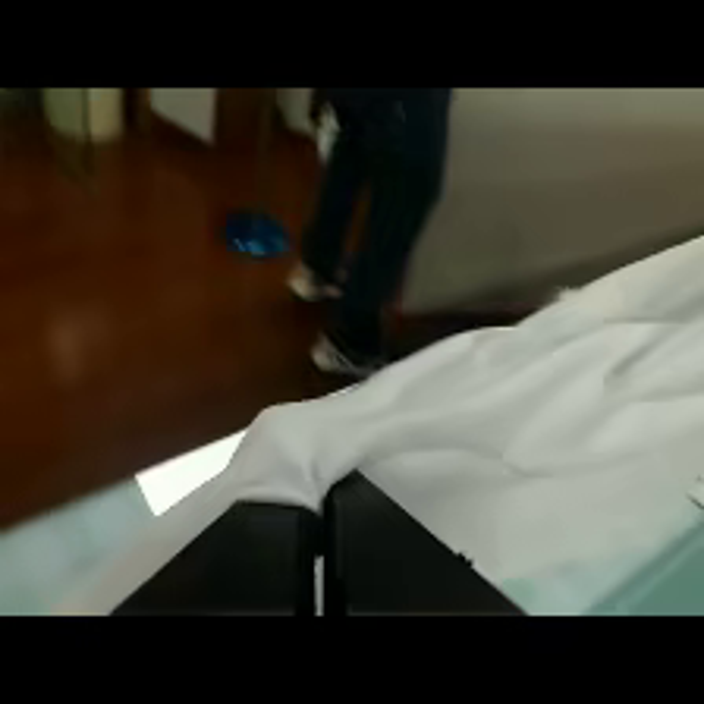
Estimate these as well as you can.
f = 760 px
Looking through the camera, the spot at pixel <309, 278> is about one hundred eighty-four centimetres away.
